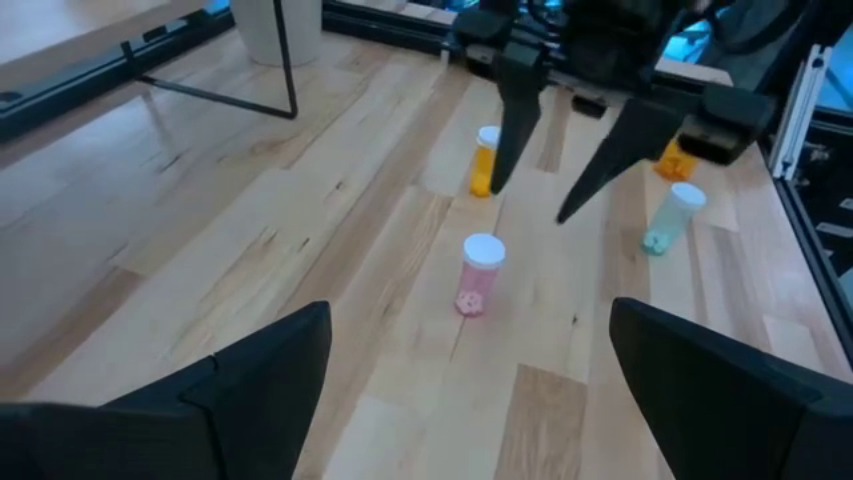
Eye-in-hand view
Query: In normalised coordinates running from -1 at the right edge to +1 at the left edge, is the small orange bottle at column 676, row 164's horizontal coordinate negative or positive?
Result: negative
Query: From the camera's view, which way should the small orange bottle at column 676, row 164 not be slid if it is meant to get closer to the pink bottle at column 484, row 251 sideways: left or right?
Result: right
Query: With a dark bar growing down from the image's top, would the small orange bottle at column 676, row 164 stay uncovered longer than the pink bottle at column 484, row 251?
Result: no
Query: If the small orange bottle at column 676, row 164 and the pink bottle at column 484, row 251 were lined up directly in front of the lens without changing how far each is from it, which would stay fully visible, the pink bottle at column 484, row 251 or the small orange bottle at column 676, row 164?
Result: the pink bottle
